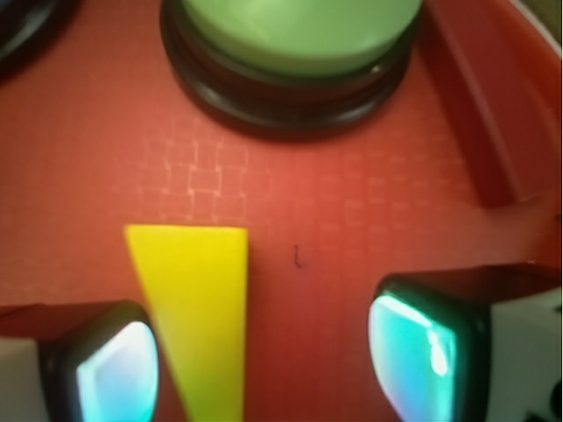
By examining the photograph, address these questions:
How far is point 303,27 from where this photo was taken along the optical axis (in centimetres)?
7.0

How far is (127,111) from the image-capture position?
96 mm

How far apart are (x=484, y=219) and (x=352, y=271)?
53mm

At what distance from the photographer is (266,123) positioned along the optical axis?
8.9 cm

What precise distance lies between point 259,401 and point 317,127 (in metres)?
0.085

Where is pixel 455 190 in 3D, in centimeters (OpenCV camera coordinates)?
(6.6, -0.9, 9.9)

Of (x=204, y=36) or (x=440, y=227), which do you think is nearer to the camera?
(x=204, y=36)

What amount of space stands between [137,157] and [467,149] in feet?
0.372

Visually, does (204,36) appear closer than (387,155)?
Yes

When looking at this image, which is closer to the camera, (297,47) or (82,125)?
(297,47)

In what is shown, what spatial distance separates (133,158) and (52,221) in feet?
0.106

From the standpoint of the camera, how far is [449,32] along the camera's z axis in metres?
0.093

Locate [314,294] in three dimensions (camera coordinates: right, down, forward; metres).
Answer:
(0.015, 0.024, 0.090)

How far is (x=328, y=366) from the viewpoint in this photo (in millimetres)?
87

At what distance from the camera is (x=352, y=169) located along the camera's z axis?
3.84 inches

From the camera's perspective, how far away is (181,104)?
3.83 inches

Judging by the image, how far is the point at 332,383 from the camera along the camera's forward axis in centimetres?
8.6

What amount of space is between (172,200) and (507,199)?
10.7cm

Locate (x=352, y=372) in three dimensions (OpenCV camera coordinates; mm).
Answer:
(26, 48, 87)

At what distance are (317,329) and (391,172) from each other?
0.188 feet

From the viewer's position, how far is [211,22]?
70mm
